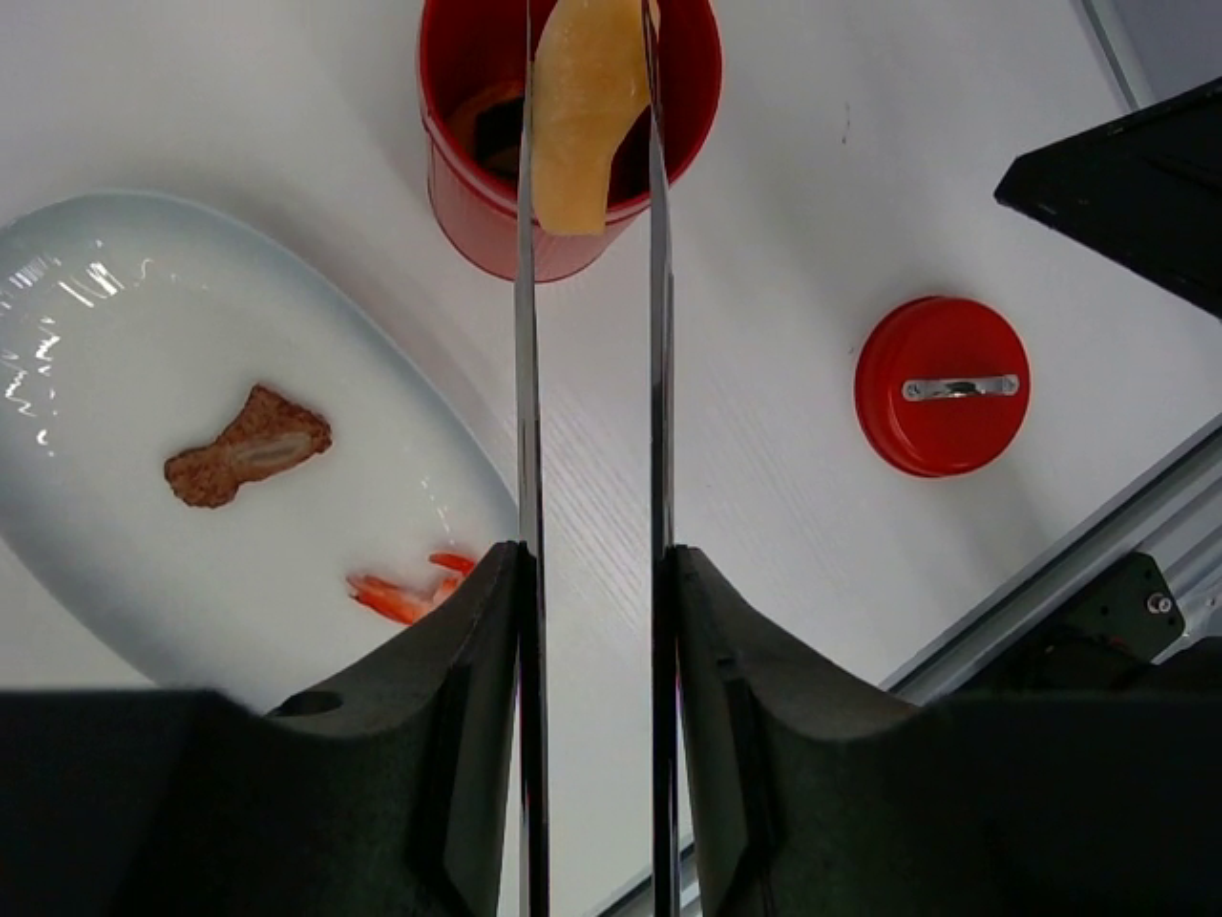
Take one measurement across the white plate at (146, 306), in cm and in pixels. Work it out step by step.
Real size ≈ 19.0 cm
Edge pixels: (34, 571), (350, 303)
Size in pixels = sqrt((350 - 34)^2 + (571 - 303)^2) = 414 px
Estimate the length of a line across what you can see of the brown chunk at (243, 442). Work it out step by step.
Real size ≈ 7.5 cm
Edge pixels: (168, 483), (306, 409)
Size in pixels = sqrt((306 - 168)^2 + (483 - 409)^2) = 157 px
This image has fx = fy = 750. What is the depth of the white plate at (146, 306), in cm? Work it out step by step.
Distance = focal length * real size / size in pixels = 750 * 19.0 / 414 = 34.4 cm
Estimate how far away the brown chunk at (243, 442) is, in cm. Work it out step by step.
Distance = focal length * real size / size in pixels = 750 * 7.5 / 157 = 35.8 cm
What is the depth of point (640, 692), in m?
0.434
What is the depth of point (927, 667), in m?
0.473
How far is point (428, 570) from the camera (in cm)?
39.3
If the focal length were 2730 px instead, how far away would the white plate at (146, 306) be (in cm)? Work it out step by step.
Distance = focal length * real size / size in pixels = 2730 * 19.0 / 414 = 125.3 cm
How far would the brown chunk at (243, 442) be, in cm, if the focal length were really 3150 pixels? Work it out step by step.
Distance = focal length * real size / size in pixels = 3150 * 7.5 / 157 = 150.5 cm
